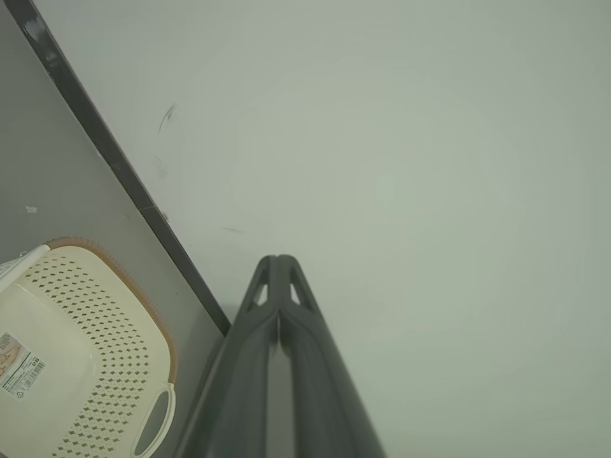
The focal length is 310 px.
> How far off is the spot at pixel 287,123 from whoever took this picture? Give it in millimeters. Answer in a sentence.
I'd say 514 mm.
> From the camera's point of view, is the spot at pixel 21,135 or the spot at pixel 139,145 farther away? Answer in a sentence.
I think the spot at pixel 139,145.
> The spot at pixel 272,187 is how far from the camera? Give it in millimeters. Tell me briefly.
Roughly 598 mm.
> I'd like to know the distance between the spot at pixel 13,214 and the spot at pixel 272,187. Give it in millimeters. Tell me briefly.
403 mm
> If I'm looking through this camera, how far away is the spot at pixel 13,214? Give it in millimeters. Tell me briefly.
396 mm, roughly.
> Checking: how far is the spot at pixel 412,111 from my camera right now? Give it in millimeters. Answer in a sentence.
The depth is 474 mm.
